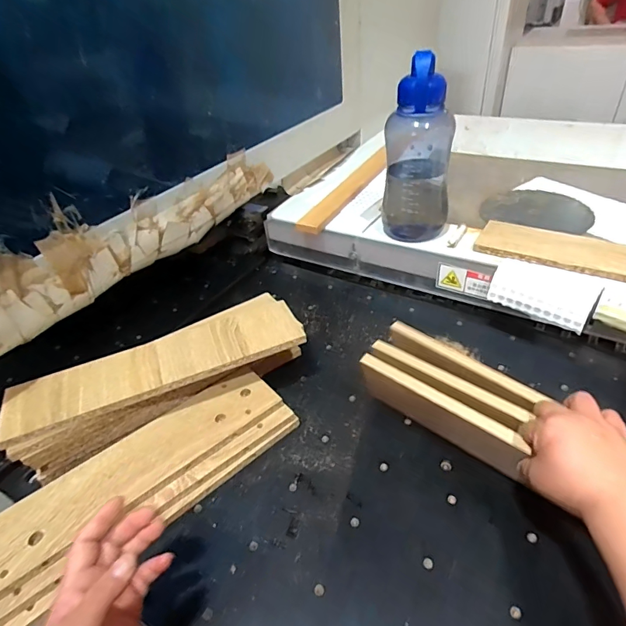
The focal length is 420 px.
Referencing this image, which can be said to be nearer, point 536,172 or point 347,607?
point 347,607

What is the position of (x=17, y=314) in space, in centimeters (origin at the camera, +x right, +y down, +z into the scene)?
(-33.8, 0.2, 48.2)

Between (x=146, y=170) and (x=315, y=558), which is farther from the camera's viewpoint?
(x=146, y=170)

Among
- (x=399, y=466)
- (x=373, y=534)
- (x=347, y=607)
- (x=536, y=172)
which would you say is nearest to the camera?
(x=347, y=607)

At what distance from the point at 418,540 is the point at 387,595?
6.3 centimetres

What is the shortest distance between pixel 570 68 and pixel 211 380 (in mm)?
2114

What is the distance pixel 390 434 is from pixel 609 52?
2040 mm

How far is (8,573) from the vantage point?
408 millimetres

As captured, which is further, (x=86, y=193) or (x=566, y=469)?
(x=86, y=193)

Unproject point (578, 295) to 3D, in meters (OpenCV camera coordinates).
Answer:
(0.358, -0.023, 0.568)

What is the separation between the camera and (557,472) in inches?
13.81

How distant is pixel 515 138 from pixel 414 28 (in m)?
0.378

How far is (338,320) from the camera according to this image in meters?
0.726

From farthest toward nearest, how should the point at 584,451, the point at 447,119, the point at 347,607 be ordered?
the point at 447,119, the point at 347,607, the point at 584,451

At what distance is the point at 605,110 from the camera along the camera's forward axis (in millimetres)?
1857

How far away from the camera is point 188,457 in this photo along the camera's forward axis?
50.1 centimetres

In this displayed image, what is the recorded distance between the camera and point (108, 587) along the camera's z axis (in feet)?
0.992

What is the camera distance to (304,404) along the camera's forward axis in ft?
1.948

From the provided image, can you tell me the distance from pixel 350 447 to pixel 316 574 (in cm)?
15.1

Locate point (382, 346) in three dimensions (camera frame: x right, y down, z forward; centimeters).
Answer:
(8.9, 4.3, 54.0)

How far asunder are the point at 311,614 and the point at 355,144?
97.2 centimetres

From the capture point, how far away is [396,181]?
662 mm

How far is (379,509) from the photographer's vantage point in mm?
476
